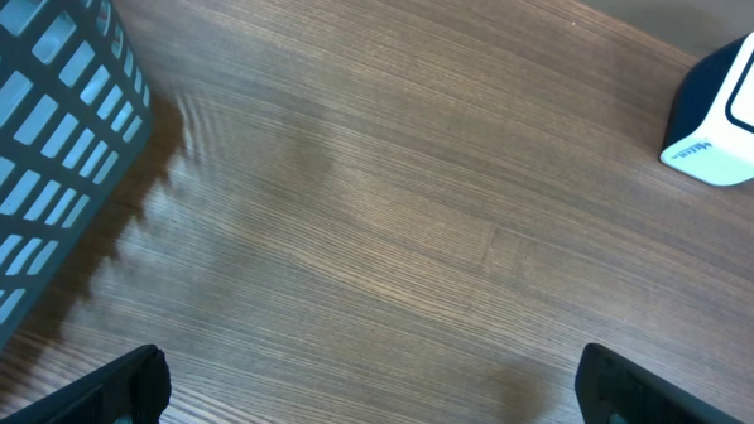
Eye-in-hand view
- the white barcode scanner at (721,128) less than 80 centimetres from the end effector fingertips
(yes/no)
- yes
